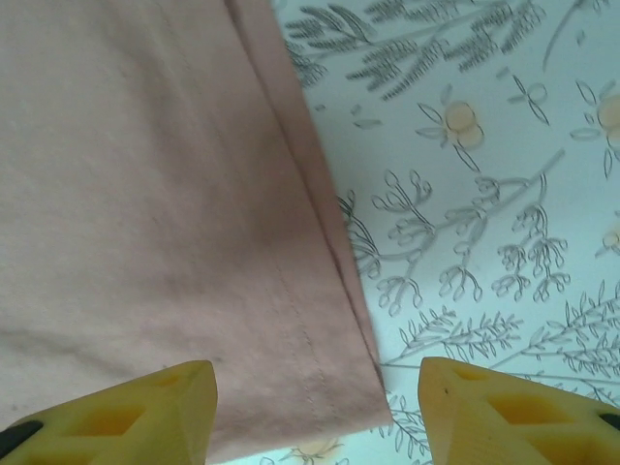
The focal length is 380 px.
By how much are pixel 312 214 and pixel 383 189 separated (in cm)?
2.7

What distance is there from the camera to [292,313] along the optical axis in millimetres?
141

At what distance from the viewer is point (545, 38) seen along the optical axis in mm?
131

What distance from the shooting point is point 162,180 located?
5.20 inches

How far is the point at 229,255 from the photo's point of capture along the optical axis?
5.41 inches

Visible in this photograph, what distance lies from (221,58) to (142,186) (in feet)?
0.169

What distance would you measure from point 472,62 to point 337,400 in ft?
0.441

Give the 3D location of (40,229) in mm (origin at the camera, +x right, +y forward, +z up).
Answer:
(-97, 132, 1)

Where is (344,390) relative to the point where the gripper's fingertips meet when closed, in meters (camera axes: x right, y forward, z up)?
(0.011, 0.054, -0.026)

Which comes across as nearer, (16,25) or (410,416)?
(16,25)

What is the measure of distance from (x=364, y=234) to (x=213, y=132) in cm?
6.5

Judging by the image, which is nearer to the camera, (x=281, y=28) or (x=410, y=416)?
(x=281, y=28)

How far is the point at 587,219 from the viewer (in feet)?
0.466

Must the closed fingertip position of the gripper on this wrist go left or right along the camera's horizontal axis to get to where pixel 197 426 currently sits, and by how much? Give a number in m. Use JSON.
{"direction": "left", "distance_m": 0.026}

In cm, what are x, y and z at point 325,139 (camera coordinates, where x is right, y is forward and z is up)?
(0.4, 13.3, 3.3)

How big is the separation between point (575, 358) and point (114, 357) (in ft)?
0.593

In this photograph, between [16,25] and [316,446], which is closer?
[16,25]

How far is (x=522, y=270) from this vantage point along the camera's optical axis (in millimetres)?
144

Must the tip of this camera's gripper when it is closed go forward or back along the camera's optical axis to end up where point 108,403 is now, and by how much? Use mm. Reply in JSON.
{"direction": "back", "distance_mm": 23}

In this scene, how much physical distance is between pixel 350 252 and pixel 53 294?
10.9cm

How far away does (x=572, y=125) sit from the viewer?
0.137m

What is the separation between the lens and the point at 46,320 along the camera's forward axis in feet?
0.451

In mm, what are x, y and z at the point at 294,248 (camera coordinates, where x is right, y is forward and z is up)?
(-7, 138, -6)

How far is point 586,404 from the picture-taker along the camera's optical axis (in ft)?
0.217

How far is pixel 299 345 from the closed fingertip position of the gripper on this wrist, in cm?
5.1
